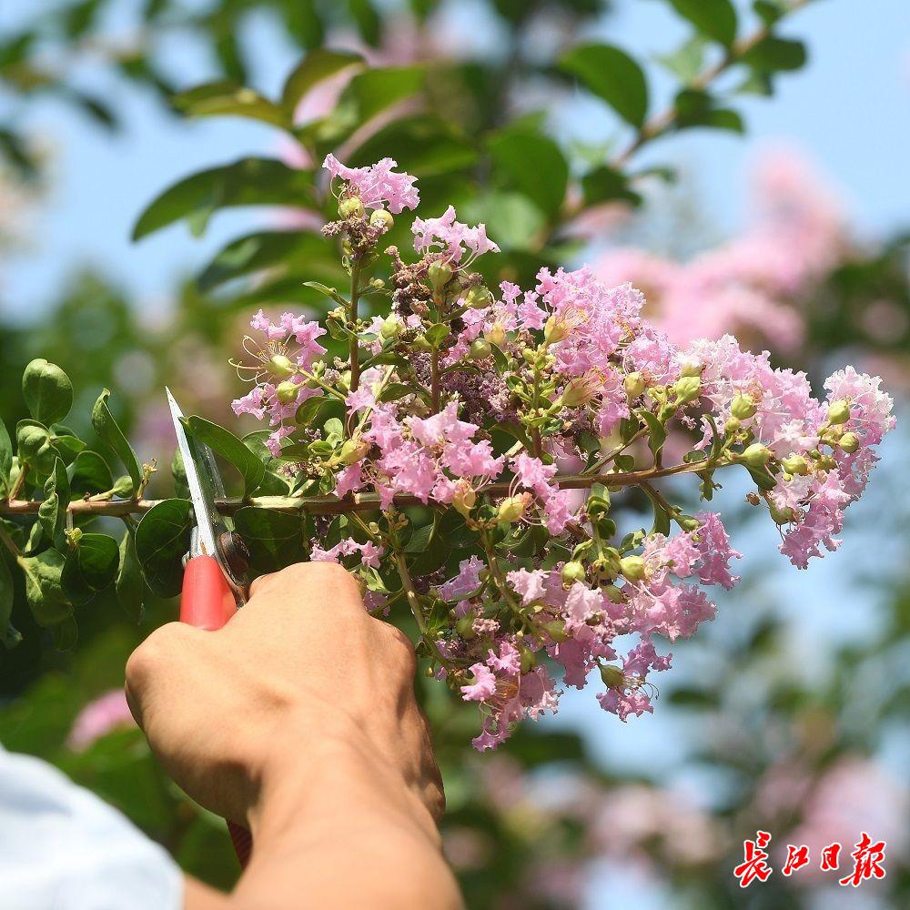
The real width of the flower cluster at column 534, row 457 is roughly 0.174 metres.
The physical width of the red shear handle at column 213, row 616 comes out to 0.019 metres.
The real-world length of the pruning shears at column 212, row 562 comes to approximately 0.177 metres.
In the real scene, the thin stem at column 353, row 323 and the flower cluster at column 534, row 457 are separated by 0.082 metres, point to point.
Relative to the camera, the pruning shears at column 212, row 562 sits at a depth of 0.667 metres.
